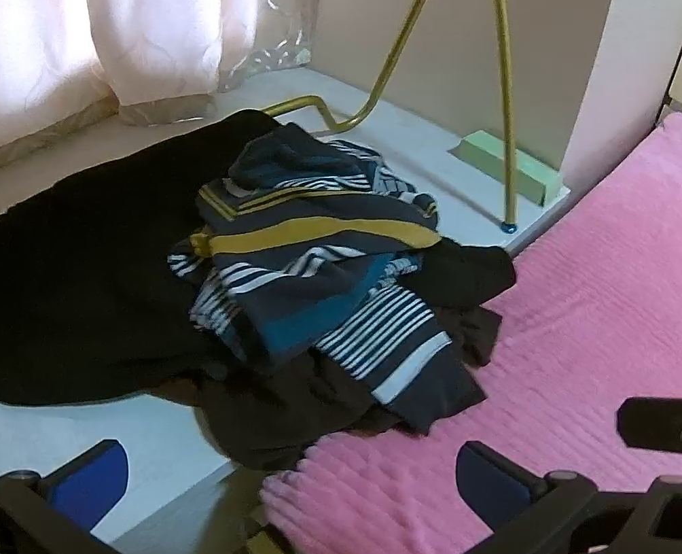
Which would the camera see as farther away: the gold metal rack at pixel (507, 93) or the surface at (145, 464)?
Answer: gold metal rack at pixel (507, 93)
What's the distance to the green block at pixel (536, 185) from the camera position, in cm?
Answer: 89.1
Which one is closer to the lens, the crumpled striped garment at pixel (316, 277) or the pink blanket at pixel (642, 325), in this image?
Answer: crumpled striped garment
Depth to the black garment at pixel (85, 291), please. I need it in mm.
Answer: 543
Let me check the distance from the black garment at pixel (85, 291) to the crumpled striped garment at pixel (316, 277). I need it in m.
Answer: 0.277
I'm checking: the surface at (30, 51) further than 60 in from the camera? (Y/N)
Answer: N.
